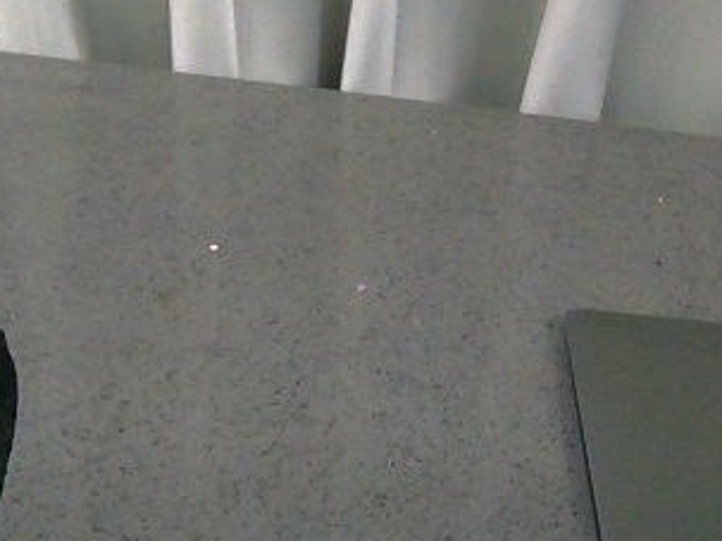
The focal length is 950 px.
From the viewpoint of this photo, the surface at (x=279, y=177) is 58 centimetres away.
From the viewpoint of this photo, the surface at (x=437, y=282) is 51 centimetres away.
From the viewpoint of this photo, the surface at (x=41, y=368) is 44 centimetres away.
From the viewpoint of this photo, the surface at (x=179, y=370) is 45 centimetres away.
